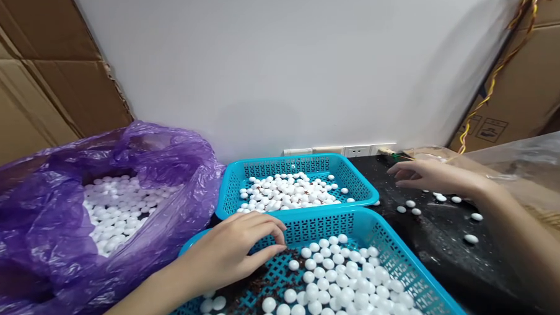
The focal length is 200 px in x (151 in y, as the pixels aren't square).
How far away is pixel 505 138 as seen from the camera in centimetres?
44.8

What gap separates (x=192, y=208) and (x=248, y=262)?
0.117 m

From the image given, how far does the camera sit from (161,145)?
45.6 centimetres

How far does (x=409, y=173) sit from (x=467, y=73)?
42.5 cm

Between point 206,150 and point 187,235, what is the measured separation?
0.164 meters

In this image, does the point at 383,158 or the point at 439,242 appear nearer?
the point at 439,242

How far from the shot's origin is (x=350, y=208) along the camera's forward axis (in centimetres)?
32.7

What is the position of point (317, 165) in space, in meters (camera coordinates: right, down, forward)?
(0.098, 0.026, 0.513)

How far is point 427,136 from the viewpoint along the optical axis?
58.0 centimetres

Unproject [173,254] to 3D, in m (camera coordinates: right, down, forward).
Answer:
(-0.137, 0.165, 0.293)

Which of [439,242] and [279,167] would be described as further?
[279,167]

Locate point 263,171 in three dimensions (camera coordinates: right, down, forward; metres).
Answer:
(-0.039, 0.043, 0.503)

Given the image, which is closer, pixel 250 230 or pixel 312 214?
pixel 250 230

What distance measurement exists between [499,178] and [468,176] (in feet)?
1.162

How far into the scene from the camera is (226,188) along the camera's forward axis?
40.8 cm

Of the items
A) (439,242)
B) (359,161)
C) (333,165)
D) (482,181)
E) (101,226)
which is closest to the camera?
(482,181)

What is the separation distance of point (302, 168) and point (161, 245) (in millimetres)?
326

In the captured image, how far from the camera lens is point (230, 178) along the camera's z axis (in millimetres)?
445

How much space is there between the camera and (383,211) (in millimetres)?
394

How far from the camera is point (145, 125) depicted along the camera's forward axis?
396mm

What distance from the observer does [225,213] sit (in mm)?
356

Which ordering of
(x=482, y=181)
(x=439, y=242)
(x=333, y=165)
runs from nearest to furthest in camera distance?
(x=482, y=181), (x=439, y=242), (x=333, y=165)

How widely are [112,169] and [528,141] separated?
807 mm
